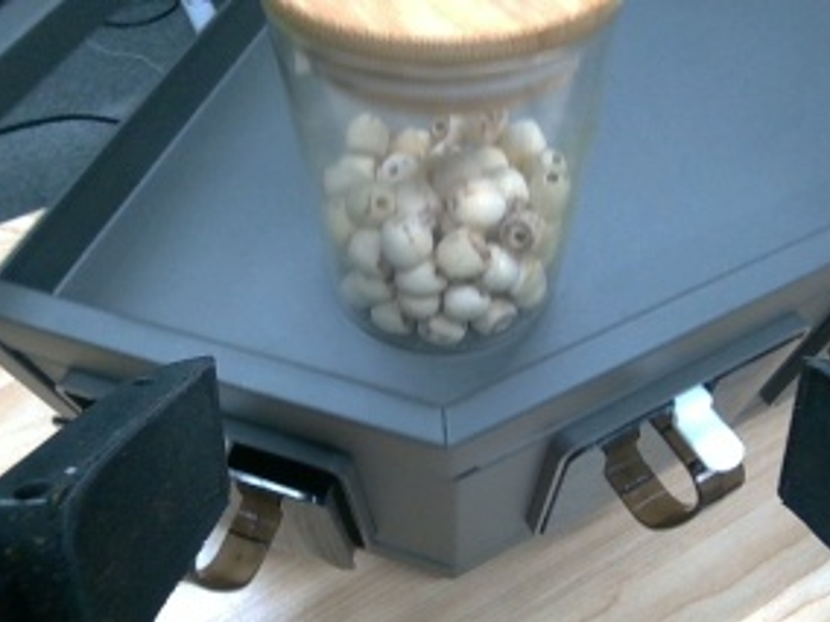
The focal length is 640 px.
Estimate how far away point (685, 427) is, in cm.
17.1
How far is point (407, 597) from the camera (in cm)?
25.0
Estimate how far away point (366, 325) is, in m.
0.164
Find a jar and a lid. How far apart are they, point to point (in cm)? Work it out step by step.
Jar: at (445, 86), depth: about 9.7 cm
Lid: at (413, 30), depth: about 9.2 cm
Offset across the image: about 0.8 cm
Depth offset = 9.7 - 9.2 = 0.5 cm
Total distance = sqrt(offset across the image^2 + depth offset^2) = sqrt(0.8^2 + 0.5^2) = 0.9 cm
